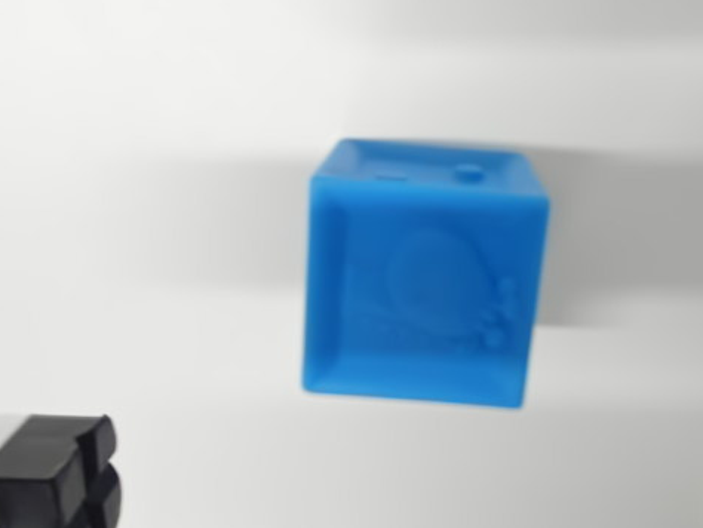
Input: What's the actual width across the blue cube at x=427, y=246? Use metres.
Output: Looks like 0.05 m.
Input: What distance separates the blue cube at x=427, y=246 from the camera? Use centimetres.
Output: 17 cm.
